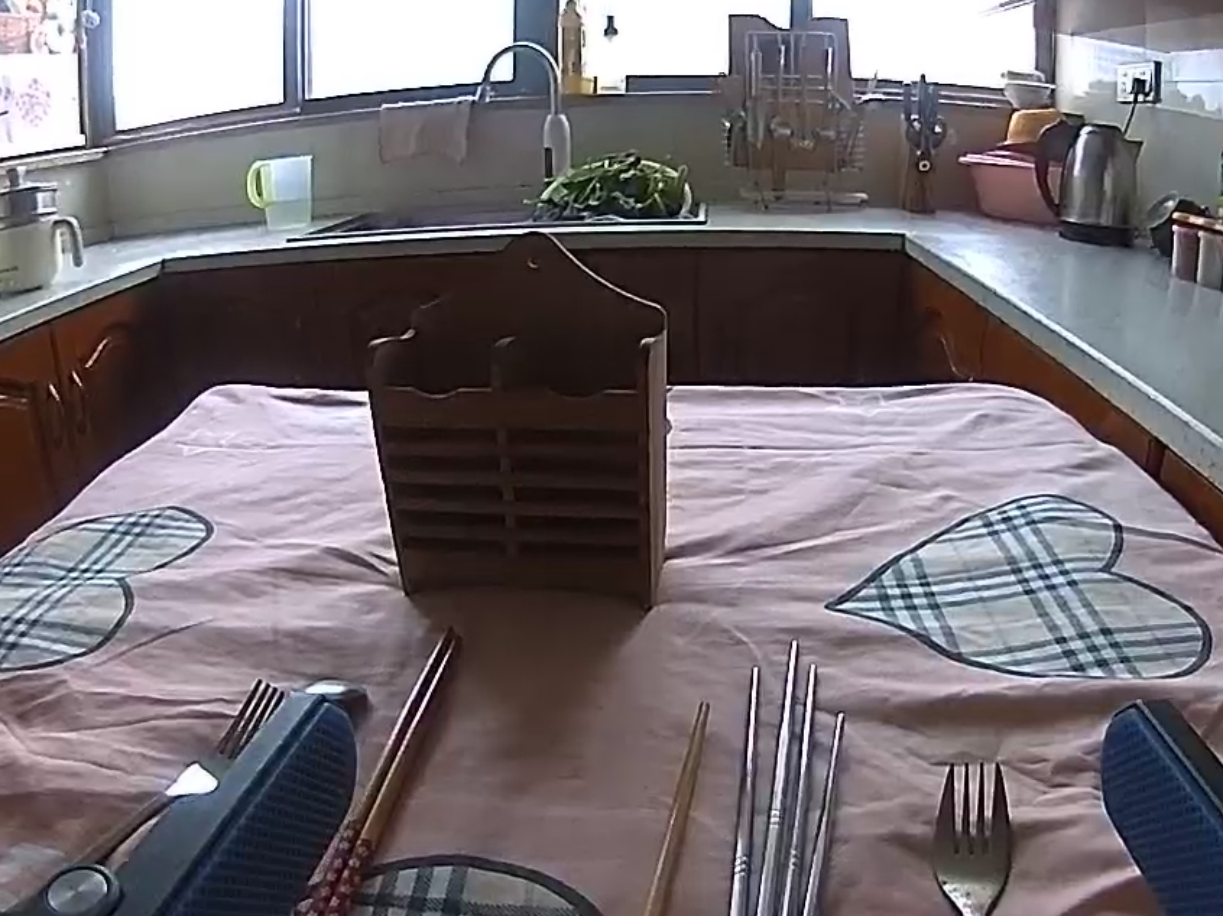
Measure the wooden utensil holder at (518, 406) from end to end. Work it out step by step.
True span ≈ 18.7 cm
Edge pixels: (516, 236), (516, 585)
Apparent span = 585 − 236 = 349 px
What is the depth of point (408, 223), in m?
1.85
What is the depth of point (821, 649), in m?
0.42
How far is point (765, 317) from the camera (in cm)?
154.3
